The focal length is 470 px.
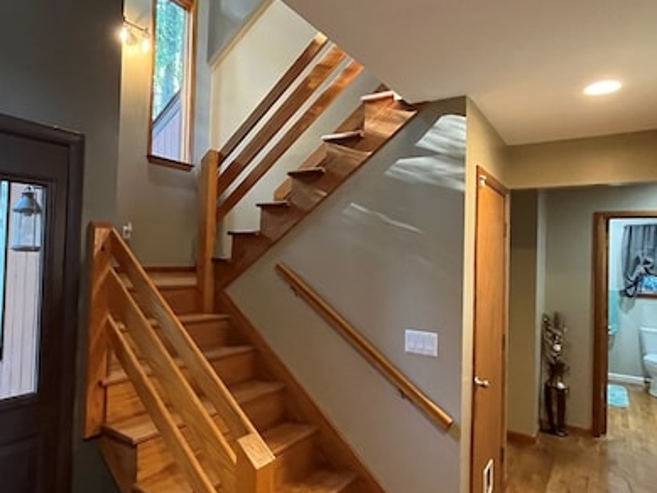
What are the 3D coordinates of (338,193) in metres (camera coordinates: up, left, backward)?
(0.33, -0.04, -2.90)

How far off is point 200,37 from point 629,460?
5.27 meters

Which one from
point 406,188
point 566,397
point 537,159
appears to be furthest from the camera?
point 566,397

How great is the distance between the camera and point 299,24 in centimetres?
404

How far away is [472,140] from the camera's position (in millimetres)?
2594

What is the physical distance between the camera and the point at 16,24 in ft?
5.84

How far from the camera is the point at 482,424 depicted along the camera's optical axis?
284 cm

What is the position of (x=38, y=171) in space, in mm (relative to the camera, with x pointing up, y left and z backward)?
(323, 1250, -1882)

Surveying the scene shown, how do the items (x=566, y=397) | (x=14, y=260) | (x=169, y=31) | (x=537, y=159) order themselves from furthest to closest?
(x=566, y=397)
(x=169, y=31)
(x=537, y=159)
(x=14, y=260)

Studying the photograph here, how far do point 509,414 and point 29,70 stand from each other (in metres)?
4.64

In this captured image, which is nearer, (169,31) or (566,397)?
(169,31)

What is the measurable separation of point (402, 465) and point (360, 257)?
3.81ft

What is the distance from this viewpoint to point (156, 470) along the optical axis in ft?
6.91

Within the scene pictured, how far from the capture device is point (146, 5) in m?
3.73

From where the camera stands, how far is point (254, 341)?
3136 millimetres

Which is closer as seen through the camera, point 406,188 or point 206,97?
point 406,188

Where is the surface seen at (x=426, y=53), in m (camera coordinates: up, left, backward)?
(0.79, -0.39, -1.99)

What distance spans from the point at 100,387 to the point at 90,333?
0.26 metres

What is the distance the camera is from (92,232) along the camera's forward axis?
209 centimetres

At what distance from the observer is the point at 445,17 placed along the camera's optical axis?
1.70 metres

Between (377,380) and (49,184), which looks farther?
(377,380)

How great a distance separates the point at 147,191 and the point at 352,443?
2471 millimetres

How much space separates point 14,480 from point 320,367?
5.49 feet
